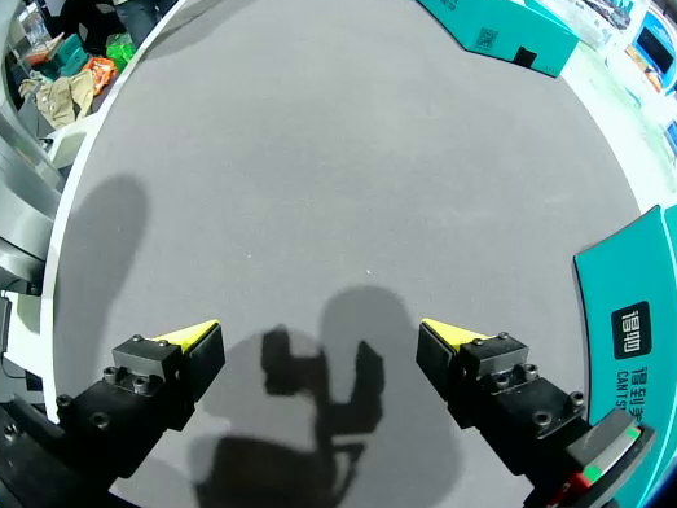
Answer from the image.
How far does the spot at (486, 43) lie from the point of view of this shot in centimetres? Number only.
33.9
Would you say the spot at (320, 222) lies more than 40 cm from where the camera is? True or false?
false
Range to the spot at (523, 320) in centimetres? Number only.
21.8
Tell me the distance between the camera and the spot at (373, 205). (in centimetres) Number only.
24.4
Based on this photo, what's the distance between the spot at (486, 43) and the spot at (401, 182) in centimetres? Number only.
38.7
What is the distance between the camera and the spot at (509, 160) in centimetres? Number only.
27.9
